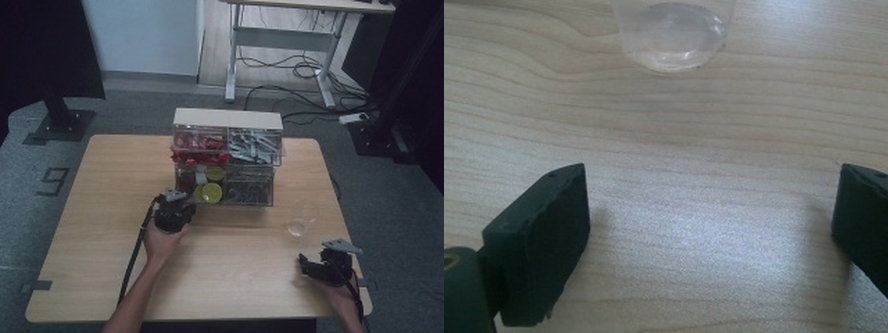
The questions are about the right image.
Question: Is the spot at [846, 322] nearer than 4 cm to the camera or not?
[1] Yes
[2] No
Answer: 2

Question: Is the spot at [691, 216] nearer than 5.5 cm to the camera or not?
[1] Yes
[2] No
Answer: 2

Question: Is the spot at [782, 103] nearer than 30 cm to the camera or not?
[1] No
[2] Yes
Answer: 2

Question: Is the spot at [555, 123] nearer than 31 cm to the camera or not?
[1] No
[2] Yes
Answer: 2

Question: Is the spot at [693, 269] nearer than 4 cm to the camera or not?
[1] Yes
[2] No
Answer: 2

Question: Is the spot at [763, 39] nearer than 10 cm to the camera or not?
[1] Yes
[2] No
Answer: 2

